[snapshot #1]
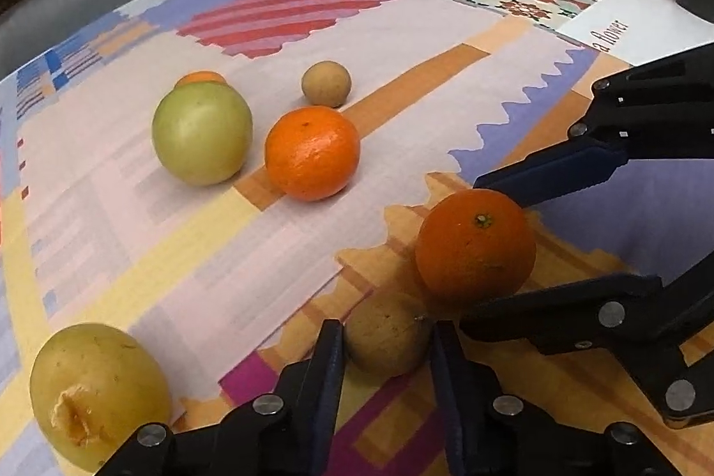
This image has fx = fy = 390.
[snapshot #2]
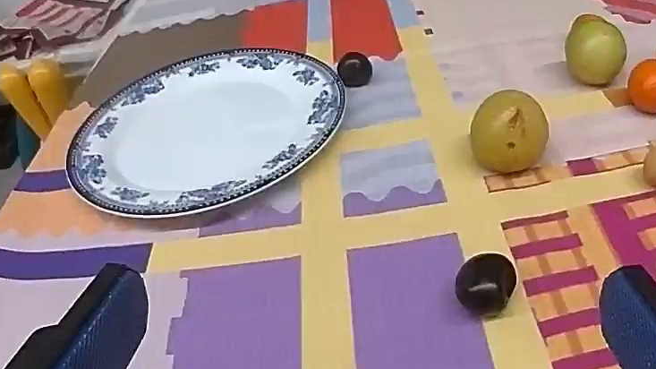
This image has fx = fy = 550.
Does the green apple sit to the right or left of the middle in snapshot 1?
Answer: left
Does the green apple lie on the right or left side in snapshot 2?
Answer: right
